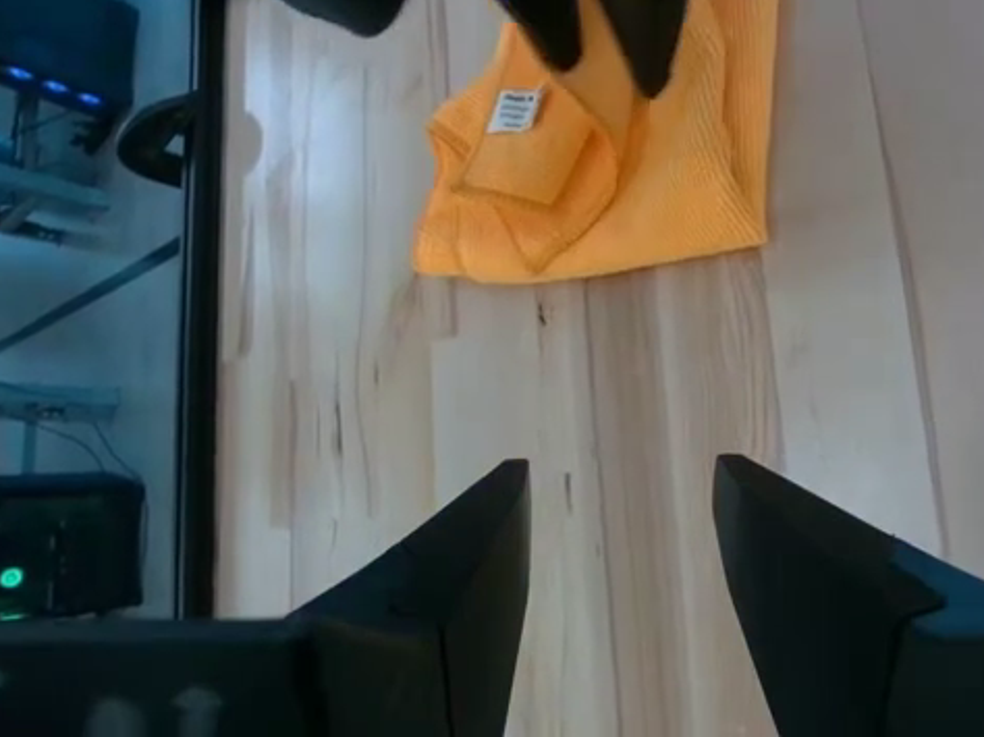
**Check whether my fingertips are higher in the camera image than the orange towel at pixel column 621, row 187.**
no

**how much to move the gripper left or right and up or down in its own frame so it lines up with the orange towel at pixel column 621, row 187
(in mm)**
15 millimetres to the right; 33 millimetres up

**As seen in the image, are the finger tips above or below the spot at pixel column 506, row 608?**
above

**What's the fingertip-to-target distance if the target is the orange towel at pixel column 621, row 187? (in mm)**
approx. 178 millimetres

